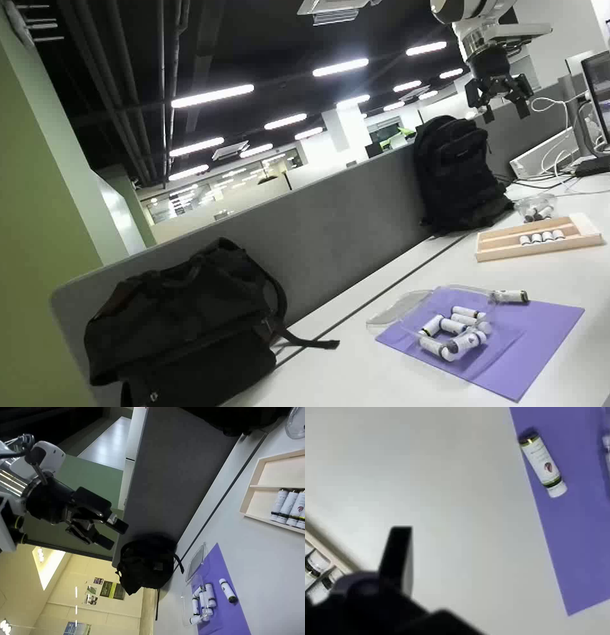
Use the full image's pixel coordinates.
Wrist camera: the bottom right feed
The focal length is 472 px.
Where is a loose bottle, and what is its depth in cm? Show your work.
Pixel: (542, 462)
Edges: (524, 431), (559, 495)
Apparent size = √((559 - 524)² + (495 - 431)²) = 73 px
Physical size ≈ 8.6 cm
Depth = focal length × physical size / apparent size = 472 × 8.6 / 73 = 55.6 cm
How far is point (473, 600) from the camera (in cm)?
55.6
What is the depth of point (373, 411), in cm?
49.8
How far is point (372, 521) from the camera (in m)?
0.514
